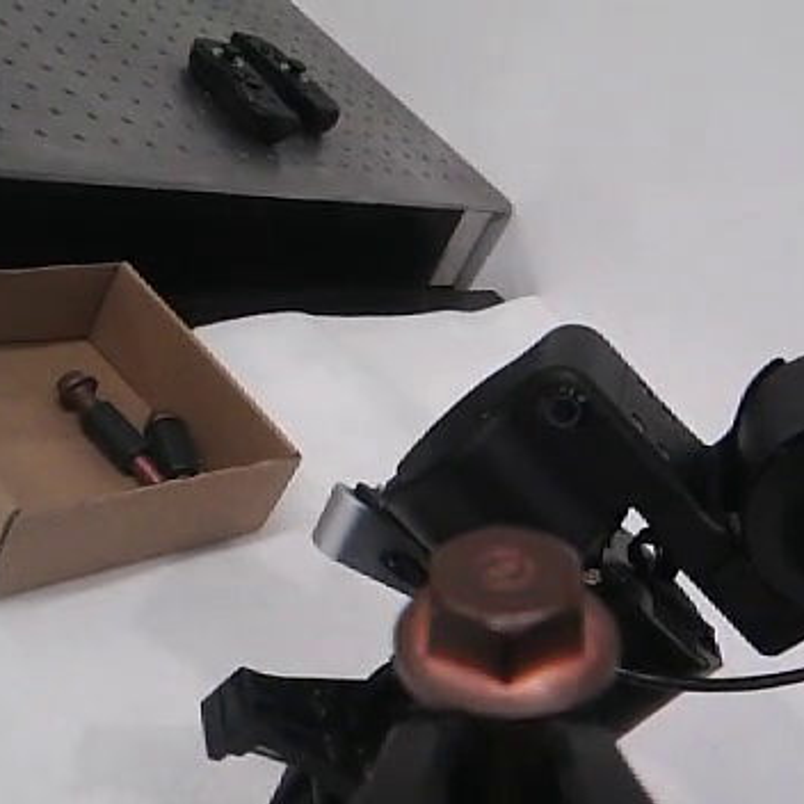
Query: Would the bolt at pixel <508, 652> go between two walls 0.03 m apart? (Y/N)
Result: Y
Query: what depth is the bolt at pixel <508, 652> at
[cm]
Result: 9.3
